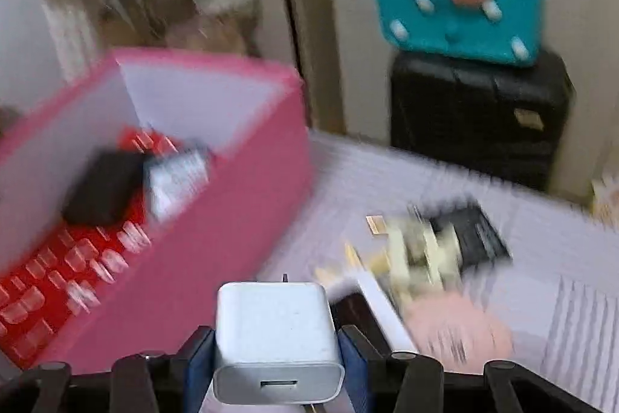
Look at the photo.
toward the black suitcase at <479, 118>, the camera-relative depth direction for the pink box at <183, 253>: farther
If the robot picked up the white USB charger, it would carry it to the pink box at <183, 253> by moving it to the left in the frame.
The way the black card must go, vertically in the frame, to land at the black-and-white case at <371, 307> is down.
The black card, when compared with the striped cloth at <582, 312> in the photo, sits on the left.
